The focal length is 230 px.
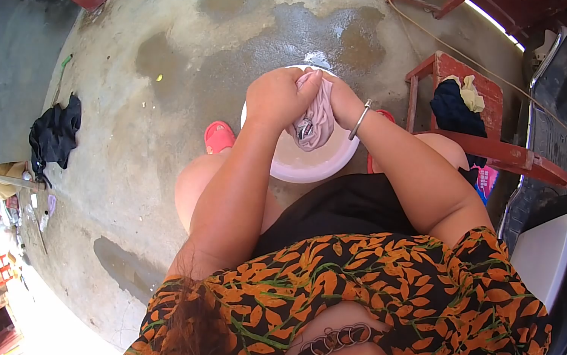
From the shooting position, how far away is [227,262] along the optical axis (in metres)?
0.27

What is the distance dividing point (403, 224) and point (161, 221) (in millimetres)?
844

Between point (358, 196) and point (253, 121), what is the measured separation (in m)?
0.27

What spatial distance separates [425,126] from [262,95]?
28.57 inches

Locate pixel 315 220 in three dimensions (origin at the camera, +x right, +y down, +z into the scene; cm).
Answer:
(5.7, 7.8, 41.7)

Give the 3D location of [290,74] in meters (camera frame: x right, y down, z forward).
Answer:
(0.009, -0.142, 0.302)

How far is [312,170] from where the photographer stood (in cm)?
70.2

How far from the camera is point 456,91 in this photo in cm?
39.8

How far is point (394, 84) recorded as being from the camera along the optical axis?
75.0 centimetres

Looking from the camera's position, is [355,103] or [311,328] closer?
[311,328]

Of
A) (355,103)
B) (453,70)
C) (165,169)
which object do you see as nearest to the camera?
(355,103)

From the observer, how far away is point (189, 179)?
1.061 ft

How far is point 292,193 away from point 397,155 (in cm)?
52.6

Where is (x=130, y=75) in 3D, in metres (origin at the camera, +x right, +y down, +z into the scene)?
(-0.675, -0.442, 0.784)

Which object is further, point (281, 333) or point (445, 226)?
point (445, 226)

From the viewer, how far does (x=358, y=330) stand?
0.541 ft

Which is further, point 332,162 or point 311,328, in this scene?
point 332,162

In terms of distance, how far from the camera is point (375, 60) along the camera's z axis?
0.75 metres

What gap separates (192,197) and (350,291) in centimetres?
24.4

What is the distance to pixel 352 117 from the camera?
32.4 centimetres

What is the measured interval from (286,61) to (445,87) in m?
0.55

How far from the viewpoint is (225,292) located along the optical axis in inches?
8.12

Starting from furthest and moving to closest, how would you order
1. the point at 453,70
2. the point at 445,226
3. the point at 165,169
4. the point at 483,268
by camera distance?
the point at 165,169
the point at 453,70
the point at 445,226
the point at 483,268
